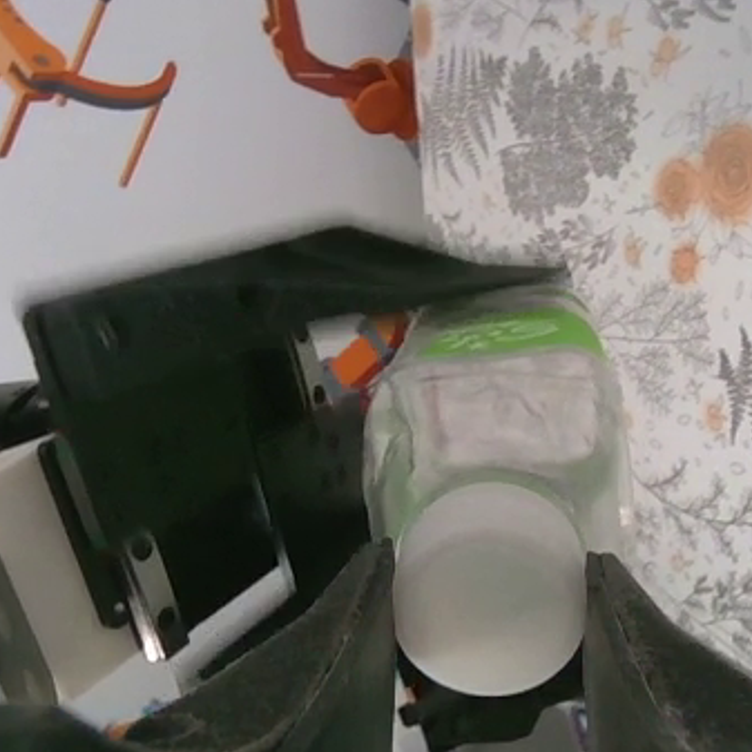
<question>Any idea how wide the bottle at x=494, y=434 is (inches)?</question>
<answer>approx. 2.2 in</answer>
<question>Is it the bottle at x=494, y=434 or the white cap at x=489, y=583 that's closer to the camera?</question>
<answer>the white cap</answer>
